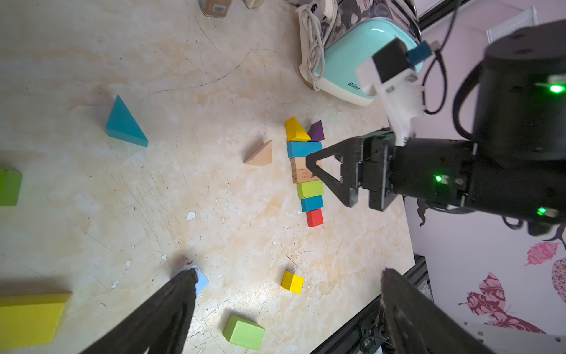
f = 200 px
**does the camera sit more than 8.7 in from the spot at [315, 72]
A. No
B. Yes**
B

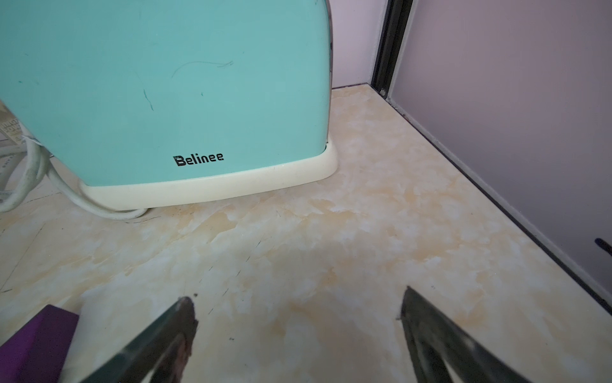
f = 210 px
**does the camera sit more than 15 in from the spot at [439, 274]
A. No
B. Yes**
A

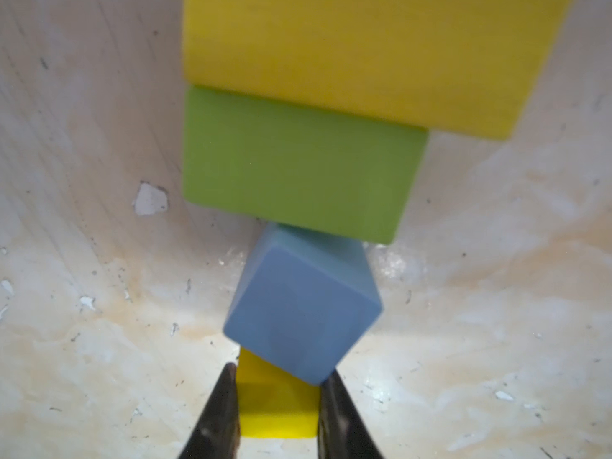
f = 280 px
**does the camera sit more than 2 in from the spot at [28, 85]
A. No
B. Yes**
B

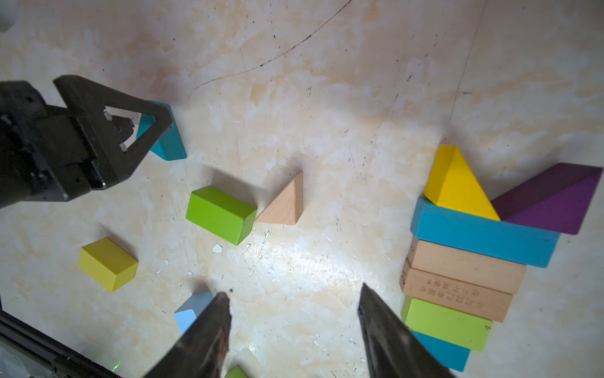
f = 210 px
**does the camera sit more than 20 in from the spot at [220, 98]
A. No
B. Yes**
A

